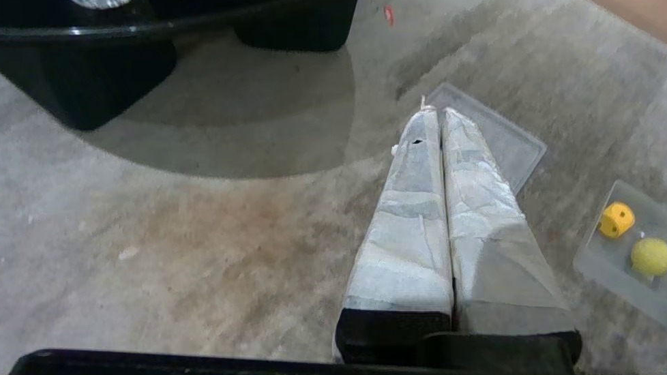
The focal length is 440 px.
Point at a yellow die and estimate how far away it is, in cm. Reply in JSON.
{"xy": [618, 218], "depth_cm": 81.8}
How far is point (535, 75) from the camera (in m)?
1.086
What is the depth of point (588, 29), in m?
1.225
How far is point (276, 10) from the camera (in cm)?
44.2
